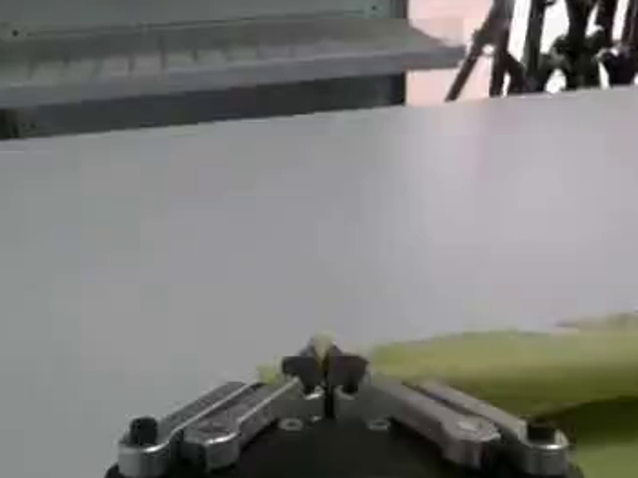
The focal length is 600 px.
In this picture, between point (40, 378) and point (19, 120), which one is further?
point (19, 120)

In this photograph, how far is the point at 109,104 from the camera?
4.251ft

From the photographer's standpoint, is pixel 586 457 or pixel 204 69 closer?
pixel 586 457

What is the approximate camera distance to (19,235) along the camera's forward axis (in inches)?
15.01

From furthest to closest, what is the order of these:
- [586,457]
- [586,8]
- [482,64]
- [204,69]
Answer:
[482,64]
[586,8]
[204,69]
[586,457]

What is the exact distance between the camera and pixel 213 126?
0.561 metres

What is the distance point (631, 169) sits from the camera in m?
0.468

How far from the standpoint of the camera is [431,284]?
334mm

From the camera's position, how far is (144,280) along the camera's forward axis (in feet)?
1.107

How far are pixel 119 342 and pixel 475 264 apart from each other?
20.0 cm

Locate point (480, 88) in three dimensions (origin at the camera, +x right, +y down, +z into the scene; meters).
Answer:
(0.405, -0.381, 1.523)

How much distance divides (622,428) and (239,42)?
1.073 m

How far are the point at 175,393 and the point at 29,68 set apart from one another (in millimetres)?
978

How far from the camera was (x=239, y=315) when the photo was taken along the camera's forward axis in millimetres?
309

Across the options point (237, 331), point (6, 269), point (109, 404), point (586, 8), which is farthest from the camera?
point (586, 8)

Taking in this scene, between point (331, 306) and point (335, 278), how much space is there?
0.085ft

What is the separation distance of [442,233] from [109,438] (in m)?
0.231

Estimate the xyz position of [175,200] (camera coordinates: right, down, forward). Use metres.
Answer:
(-0.104, -0.027, 0.426)

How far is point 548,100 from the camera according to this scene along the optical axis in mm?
621

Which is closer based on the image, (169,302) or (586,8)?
(169,302)

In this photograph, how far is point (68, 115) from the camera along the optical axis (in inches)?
50.60

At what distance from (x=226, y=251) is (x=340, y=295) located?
0.082 m

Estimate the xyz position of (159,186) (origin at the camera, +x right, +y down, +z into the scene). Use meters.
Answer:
(-0.122, -0.040, 0.447)
